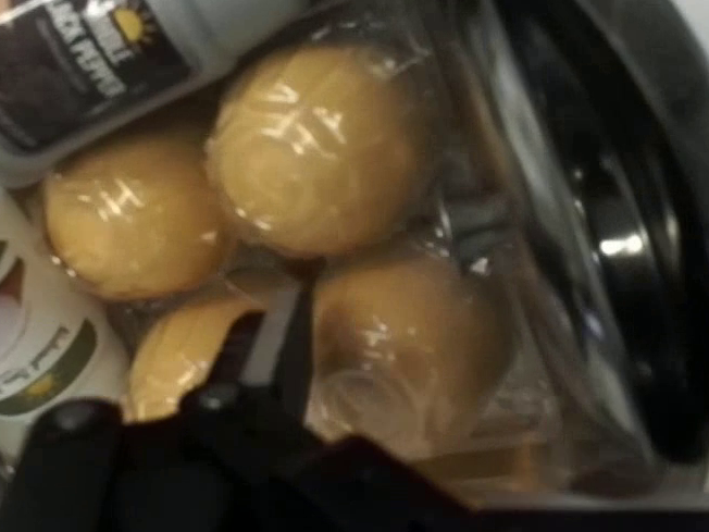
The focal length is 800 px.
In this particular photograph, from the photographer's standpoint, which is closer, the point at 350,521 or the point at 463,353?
the point at 350,521

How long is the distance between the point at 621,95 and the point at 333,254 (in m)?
0.071

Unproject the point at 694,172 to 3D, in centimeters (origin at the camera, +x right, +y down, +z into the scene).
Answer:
(4.7, -1.3, 11.0)

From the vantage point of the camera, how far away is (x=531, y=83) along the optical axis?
122 millimetres

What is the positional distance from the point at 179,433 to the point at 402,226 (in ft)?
0.227

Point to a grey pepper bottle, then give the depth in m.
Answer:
[96,24], 0.138 m

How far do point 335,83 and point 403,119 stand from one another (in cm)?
1.5

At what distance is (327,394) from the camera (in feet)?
0.535

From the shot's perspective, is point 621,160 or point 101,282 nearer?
point 621,160

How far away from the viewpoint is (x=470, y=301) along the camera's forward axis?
0.160 metres

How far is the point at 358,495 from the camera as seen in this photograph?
9.0 centimetres

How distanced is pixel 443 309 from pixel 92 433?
75 mm

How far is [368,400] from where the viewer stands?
0.527 ft

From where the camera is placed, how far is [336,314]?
0.163 m

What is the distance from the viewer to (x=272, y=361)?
0.128m

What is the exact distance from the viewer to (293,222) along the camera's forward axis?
0.159 m

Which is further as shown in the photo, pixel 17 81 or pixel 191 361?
pixel 191 361

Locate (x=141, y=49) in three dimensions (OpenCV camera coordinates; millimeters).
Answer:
(-38, -39, 142)
